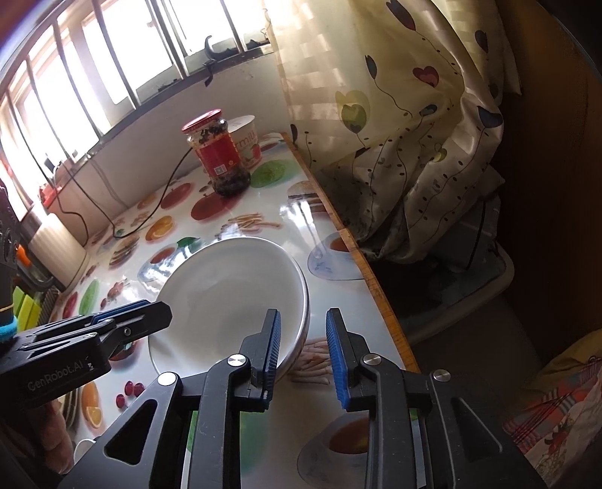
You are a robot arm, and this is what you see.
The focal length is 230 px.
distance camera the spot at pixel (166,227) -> 36.2 cm
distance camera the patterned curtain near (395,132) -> 31.9 cm
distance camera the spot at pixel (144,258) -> 32.0 cm
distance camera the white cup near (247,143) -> 37.0 cm
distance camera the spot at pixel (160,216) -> 40.4 cm
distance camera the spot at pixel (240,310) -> 15.4 cm
